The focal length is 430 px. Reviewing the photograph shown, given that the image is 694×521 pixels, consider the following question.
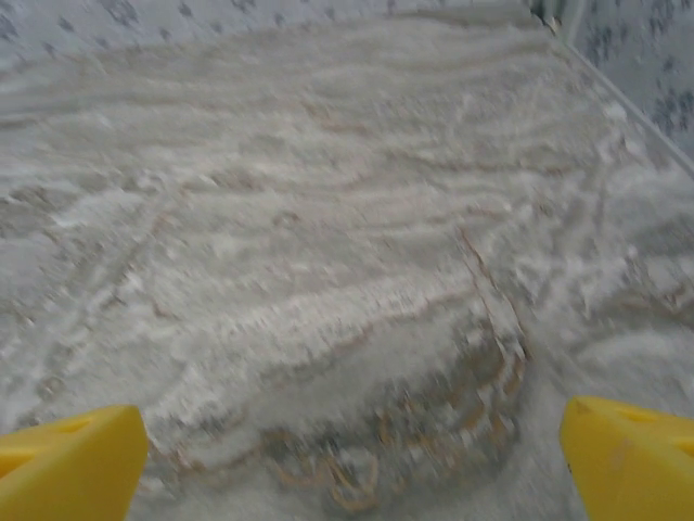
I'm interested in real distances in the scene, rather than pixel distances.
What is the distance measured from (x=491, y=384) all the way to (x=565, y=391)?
2.9cm

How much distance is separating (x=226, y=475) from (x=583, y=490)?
0.124m

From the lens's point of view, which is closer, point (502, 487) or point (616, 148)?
point (502, 487)

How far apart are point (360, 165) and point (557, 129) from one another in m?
0.135

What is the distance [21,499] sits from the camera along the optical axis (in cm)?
6.1

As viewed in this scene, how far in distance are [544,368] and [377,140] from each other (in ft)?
0.580

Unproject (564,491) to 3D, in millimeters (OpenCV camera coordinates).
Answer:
(76, 81, 148)

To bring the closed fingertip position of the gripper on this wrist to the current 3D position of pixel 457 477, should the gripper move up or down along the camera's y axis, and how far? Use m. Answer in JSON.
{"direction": "down", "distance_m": 0.043}

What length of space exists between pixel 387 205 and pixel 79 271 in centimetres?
17.3

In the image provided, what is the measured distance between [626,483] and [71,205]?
11.88 inches

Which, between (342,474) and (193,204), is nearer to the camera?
(342,474)

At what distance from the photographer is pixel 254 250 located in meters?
0.229

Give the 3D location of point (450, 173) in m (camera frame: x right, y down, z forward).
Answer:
(0.062, -0.053, 0.258)

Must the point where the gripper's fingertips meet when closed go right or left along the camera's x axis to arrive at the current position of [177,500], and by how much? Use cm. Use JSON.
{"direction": "left", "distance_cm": 6.4}

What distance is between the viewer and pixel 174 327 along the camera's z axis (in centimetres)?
20.2

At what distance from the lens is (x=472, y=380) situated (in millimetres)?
176

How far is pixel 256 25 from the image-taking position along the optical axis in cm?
40.6

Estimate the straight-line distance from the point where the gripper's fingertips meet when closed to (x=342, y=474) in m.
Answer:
0.077

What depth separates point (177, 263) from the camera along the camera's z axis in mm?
227

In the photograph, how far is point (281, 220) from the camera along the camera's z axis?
24.2cm

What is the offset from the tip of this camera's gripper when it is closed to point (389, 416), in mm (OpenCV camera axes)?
(15, 27, 75)

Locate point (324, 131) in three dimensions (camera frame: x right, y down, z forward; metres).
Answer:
(-0.017, -0.089, 0.294)

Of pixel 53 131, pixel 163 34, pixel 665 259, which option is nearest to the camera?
pixel 665 259

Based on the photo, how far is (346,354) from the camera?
187 millimetres

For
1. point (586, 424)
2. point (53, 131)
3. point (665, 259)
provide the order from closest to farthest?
point (586, 424) < point (665, 259) < point (53, 131)

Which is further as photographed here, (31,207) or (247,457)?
(31,207)

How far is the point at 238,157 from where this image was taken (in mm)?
283
